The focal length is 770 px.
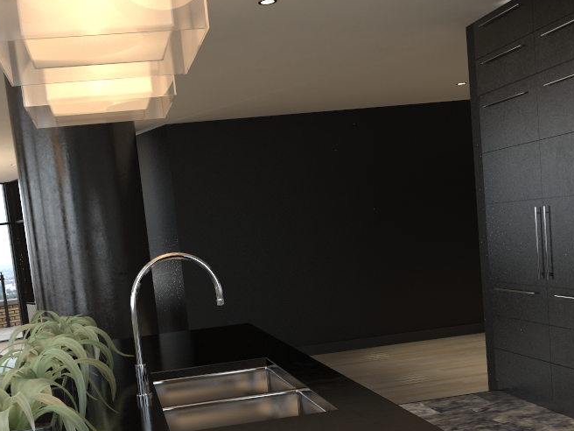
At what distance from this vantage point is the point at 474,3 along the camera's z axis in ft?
16.5

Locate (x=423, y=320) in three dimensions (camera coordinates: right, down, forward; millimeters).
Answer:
(1610, 1237, 9169)

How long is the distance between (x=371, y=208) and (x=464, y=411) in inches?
171

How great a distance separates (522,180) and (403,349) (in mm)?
4059

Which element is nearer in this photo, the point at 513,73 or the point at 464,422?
the point at 464,422

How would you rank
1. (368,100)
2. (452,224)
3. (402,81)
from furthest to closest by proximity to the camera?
(452,224)
(368,100)
(402,81)

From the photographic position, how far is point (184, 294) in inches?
336

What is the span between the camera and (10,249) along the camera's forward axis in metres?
13.3

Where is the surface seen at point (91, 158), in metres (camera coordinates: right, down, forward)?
(-1.17, -0.34, 4.65)

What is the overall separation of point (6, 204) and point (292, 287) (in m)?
6.72

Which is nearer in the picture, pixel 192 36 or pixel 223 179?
pixel 192 36

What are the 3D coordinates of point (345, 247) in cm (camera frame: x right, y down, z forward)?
(67, 37, 898)

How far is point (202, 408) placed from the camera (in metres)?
2.23

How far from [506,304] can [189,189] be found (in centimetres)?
429

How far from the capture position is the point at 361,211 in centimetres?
904

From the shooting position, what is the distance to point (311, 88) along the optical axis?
7400mm

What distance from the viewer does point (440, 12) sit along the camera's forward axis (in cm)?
513

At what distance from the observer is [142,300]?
192 inches

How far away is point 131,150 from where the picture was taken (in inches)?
196

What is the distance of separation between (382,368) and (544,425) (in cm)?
329

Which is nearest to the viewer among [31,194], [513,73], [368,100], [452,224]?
[31,194]

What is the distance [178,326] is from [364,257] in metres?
2.29

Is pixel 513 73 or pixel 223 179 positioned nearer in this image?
pixel 513 73
